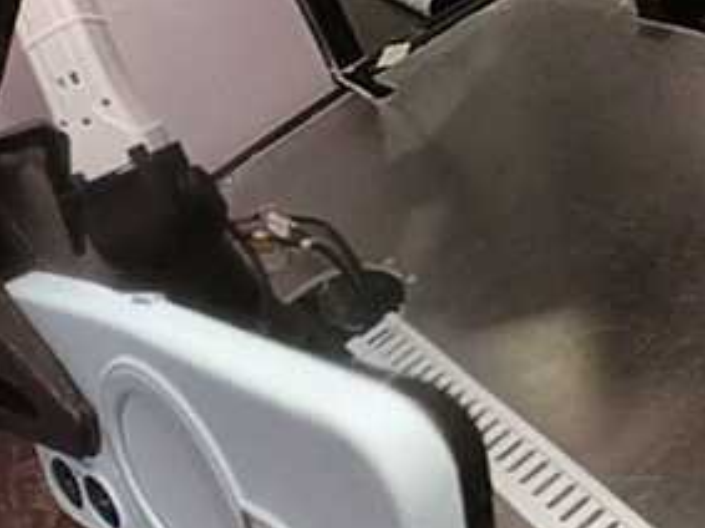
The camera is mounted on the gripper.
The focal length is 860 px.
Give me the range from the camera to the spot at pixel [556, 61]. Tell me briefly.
Approximately 73.6 centimetres.
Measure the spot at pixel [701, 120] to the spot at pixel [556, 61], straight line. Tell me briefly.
Roughly 18.3 centimetres in a straight line.
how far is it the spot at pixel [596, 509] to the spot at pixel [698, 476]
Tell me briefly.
About 5.2 centimetres.
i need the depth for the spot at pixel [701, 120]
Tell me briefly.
58.6 centimetres or so.
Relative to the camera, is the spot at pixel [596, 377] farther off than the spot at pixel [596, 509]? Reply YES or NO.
YES
